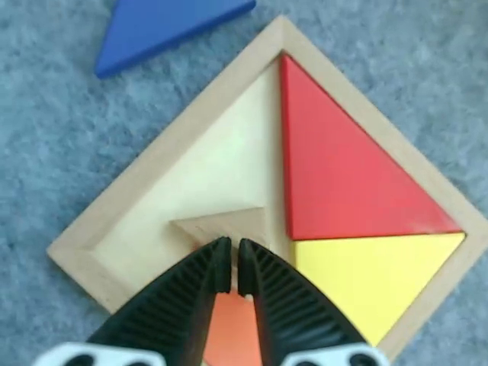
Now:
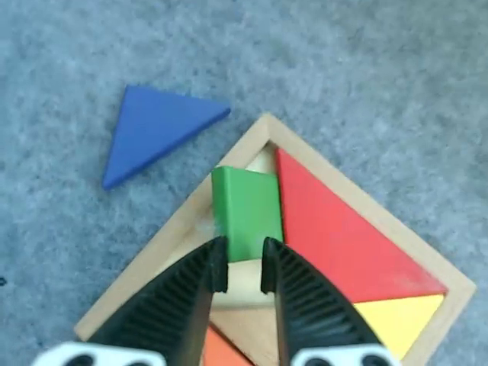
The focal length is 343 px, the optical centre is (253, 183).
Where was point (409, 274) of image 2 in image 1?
[432, 216]
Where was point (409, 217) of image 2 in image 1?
[439, 158]
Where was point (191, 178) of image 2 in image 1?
[200, 81]
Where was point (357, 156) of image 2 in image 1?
[393, 82]
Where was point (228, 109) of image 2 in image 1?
[252, 3]
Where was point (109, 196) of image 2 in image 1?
[103, 87]
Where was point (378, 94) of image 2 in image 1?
[426, 14]
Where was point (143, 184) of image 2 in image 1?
[144, 79]
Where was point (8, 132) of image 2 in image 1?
out of view
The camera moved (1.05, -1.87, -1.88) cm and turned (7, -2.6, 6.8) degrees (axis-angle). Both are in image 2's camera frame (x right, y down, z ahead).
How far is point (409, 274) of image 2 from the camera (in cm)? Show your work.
Same point in image 1: (432, 216)
Lens distortion: small
Without the rotation = (432, 216) rotated by (-7, 2.6, -6.8) degrees = (461, 237)
Parallax in x = 461 − 409 = 52 px
Pixels from centre = 461 − 253 = 208 px
Depth = (focal length × move right − pixels from centre × move ahead) / parallax = (343 × 1.05 − 208 × (-1.88)) / 52 = (360.15 − (-391.04)) / 52 = 751.19 / 52 = 14.4 cm
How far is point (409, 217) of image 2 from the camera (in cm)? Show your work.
Same point in image 1: (439, 158)
Lens distortion: small
Without the rotation = (439, 158) rotated by (-7, 2.6, -6.8) degrees = (457, 177)
Parallax in x = 457 − 409 = 48 px
Pixels from centre = 457 − 253 = 204 px
Depth = (focal length × move right − pixels from centre × move ahead) / parallax = (343 × 1.05 − 204 × (-1.88)) / 48 = (360.15 − (-383.52)) / 48 = 743.67 / 48 = 15.5 cm
